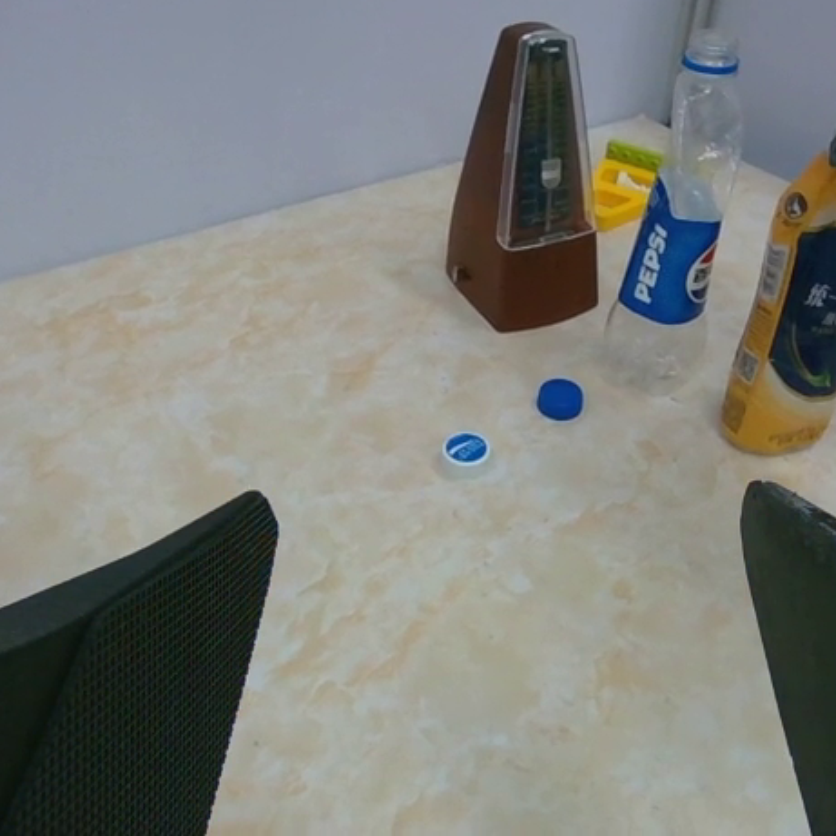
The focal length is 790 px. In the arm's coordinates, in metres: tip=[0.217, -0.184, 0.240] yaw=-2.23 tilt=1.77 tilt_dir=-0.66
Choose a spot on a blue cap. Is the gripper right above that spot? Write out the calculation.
Blue cap: pixel (557, 401)
Going straight down, the gripper lands: below the image
Offset right in the image ≈ 0.041 m
Offset up in the image ≈ 0.298 m
Image right, in the arm's axes = (cos(yaw), sin(yaw)) = (cos(-2.23), sin(-2.23)) = (-0.612, -0.790)
Image up, in the arm's axes = (-sin(yaw), cos(yaw)) = (0.790, -0.612)
Move = offset right × image right + offset up × image up = 0.041 × (-0.612, -0.790) + 0.298 × (0.790, -0.612) = (0.210, -0.215) m
Target = tip + move = (0.217, -0.184) + (0.210, -0.215) = (0.427, -0.399) m
Distance to move = √(0.210² + (-0.215)²) = 0.301 m
Lined up (within 0.02 m)? 0.301 ≥ 0.02, so no
